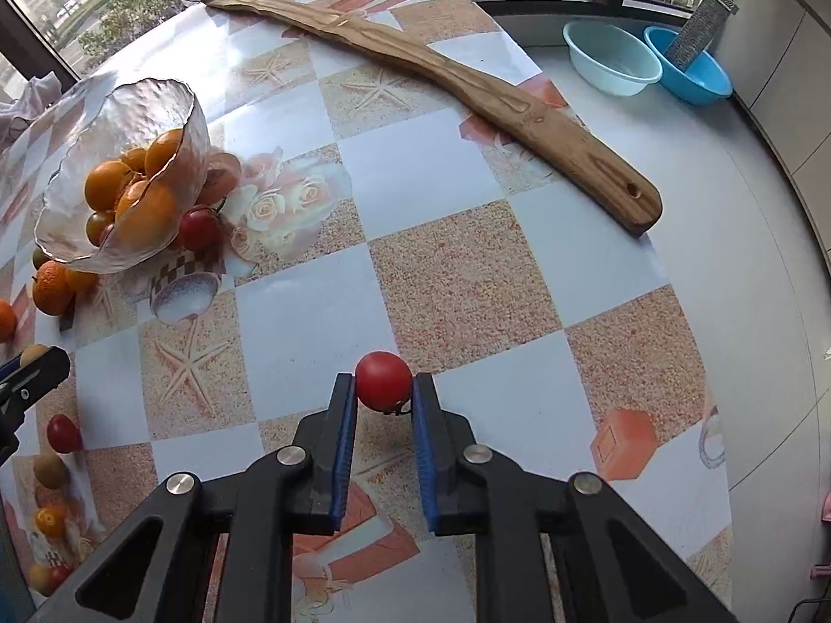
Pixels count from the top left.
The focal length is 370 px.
How wide does the red cherry tomato at (382, 377) measure?
The red cherry tomato at (382, 377) is approximately 18 mm in width.
Which of the long wooden stick at (511, 109) and the bowl at (606, 55) is at the greater distance from the camera?
Between the bowl at (606, 55) and the long wooden stick at (511, 109), the one that lies farther from the camera is the bowl.
Between the bowl at (606, 55) and the red cherry tomato at (382, 377), what's the distance?
The distance of the bowl at (606, 55) from the red cherry tomato at (382, 377) is about 1355 mm.
